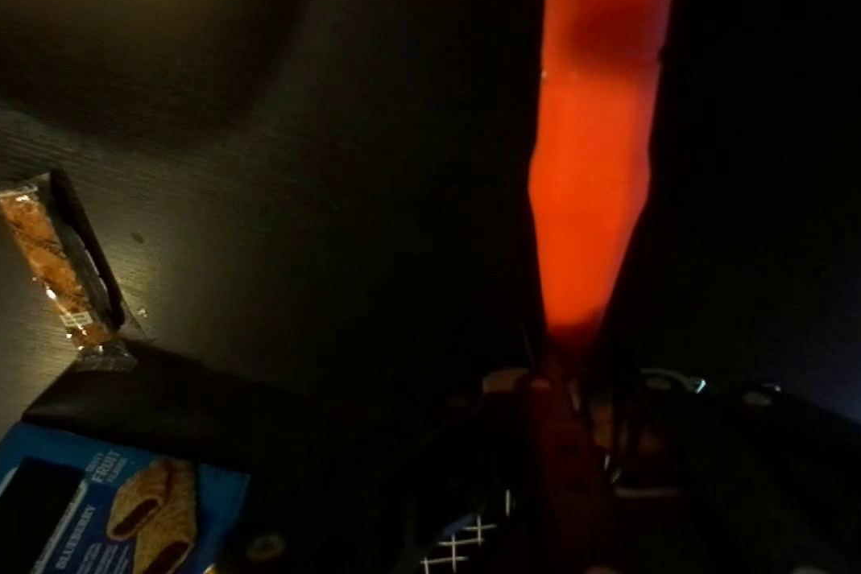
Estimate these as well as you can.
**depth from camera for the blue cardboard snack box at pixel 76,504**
Looks like 0.474 m.

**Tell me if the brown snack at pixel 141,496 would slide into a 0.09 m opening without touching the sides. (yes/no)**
yes

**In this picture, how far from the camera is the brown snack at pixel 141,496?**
Maybe 0.499 m.

